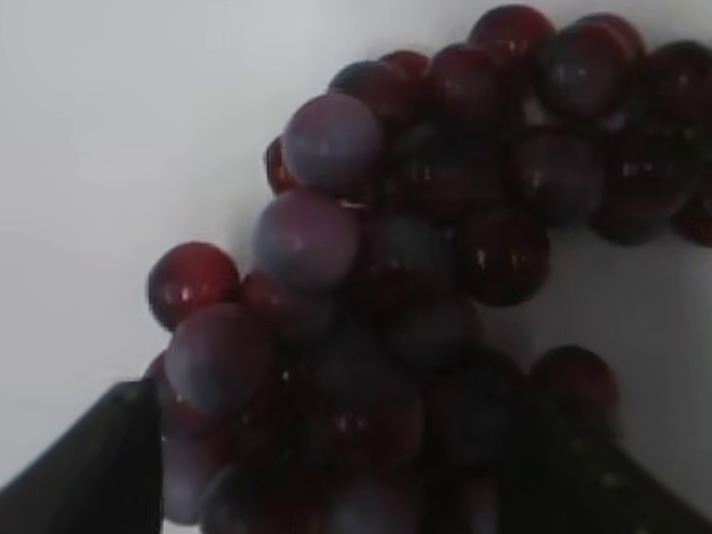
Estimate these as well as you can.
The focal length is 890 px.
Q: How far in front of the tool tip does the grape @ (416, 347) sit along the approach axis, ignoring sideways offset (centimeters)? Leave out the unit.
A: 3.2
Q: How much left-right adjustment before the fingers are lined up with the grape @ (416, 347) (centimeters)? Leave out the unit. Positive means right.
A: +1.5
